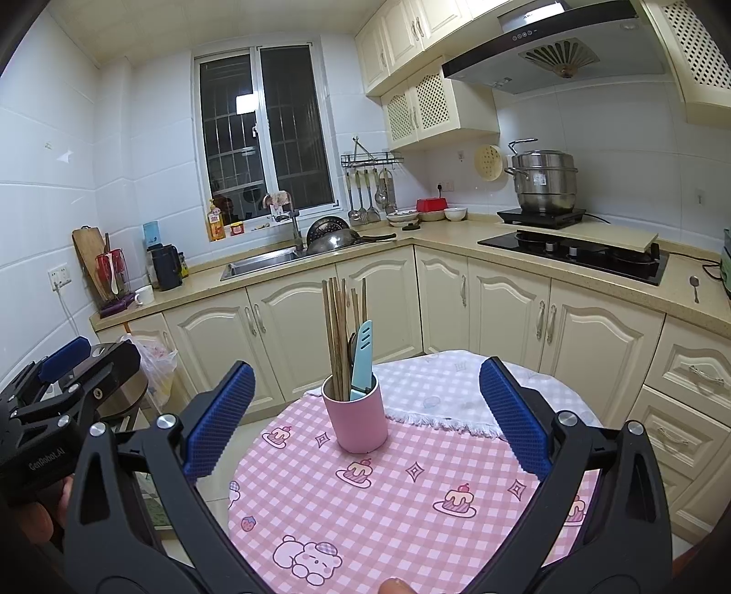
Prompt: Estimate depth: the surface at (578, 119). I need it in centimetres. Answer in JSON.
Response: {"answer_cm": 86.7}

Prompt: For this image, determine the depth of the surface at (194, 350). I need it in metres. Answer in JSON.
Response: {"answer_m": 1.123}

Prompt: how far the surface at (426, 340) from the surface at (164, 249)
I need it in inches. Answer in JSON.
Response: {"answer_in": 61.4}

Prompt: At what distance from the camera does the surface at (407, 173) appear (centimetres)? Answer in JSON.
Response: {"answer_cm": 199.2}

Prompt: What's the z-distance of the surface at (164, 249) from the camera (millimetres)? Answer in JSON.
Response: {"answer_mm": 1187}

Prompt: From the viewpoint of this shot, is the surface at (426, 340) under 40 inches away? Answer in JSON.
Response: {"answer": false}

